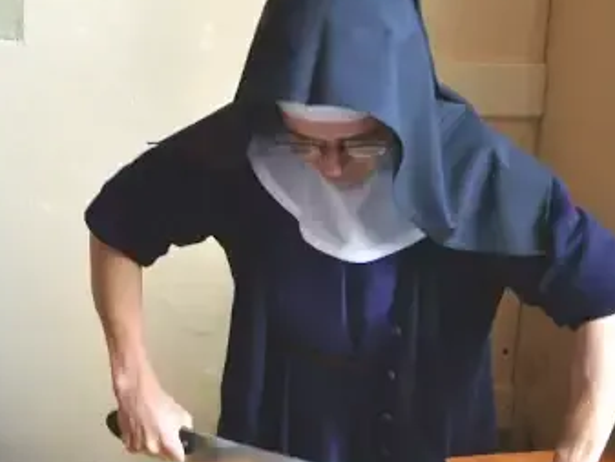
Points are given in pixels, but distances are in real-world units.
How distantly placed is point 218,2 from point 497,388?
109cm

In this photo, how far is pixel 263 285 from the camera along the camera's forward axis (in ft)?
4.40

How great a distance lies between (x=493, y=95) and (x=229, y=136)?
1.38 m

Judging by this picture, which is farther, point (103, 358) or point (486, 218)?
point (103, 358)

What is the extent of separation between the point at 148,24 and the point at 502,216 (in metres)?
1.20

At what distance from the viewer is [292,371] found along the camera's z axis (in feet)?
4.42

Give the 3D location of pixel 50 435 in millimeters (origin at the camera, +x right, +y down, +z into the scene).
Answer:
(-516, 410, 2365)

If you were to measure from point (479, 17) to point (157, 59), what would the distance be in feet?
2.37

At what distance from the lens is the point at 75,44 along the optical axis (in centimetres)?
220

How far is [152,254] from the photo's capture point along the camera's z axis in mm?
1395

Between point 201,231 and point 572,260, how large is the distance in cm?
43

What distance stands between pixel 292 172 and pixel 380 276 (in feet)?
0.50

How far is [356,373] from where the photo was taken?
4.33 ft

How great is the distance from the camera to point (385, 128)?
1.20m

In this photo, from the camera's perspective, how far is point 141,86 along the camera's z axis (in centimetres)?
225

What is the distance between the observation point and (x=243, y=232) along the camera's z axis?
135cm

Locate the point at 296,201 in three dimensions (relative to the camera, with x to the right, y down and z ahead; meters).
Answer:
(-0.01, -0.03, 1.31)

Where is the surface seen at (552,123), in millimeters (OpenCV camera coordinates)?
(522, -229, 2535)

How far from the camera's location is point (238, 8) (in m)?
2.25
